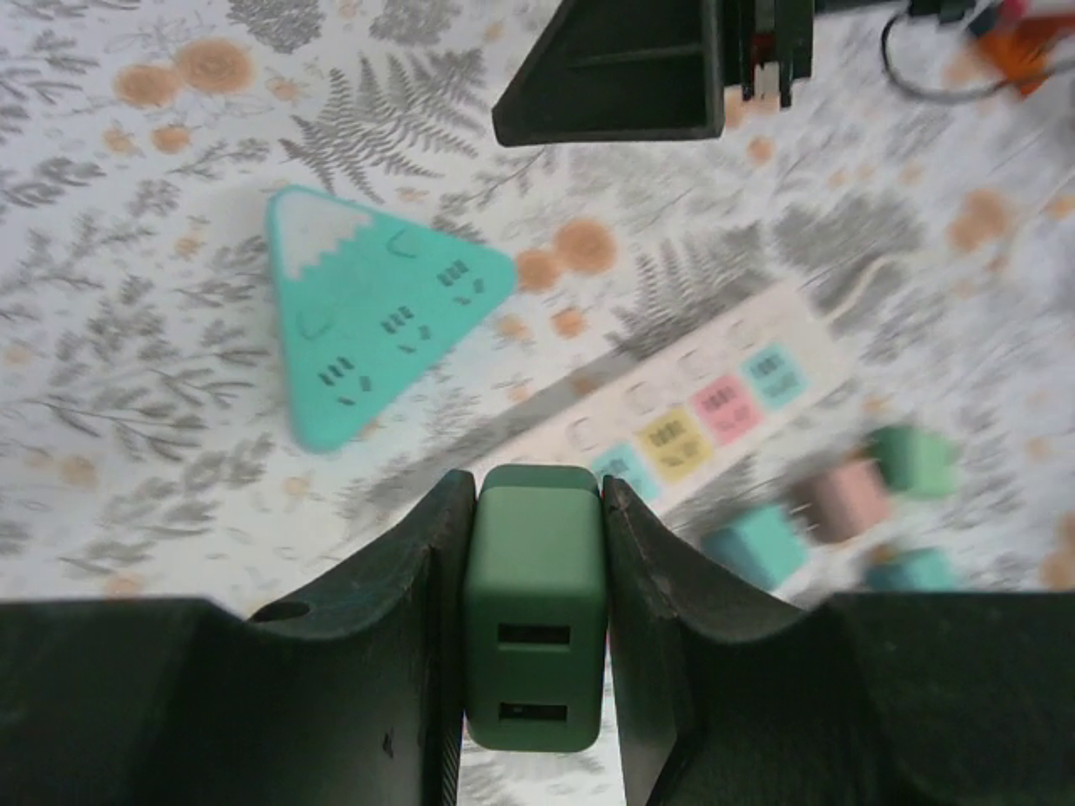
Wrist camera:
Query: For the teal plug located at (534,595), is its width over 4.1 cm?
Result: No.
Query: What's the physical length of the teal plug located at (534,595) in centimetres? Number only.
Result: 5.6
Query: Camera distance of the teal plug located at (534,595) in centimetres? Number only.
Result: 10.8
